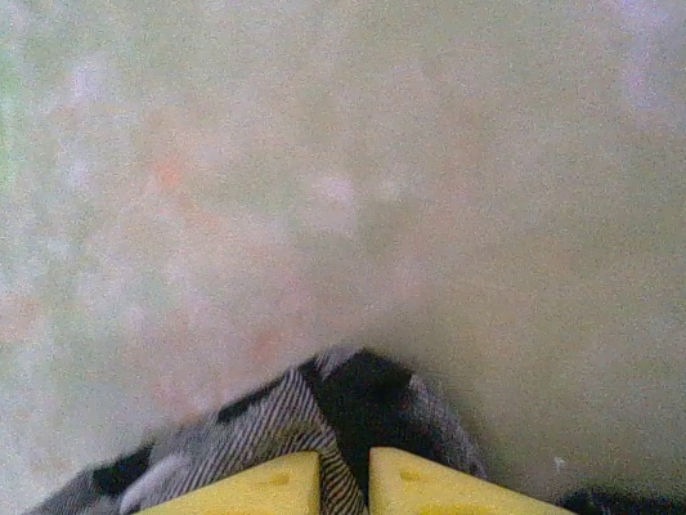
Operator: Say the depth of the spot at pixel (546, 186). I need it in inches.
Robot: About 3.2 in from the camera.
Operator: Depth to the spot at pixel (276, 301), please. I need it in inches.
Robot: 4.6 in, roughly.
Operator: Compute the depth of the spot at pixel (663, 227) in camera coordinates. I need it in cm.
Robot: Estimated at 7.4 cm.
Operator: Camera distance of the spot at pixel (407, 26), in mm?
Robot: The depth is 86 mm.
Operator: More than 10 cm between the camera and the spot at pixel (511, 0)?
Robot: Nope
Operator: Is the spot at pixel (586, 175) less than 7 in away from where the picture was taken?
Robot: Yep
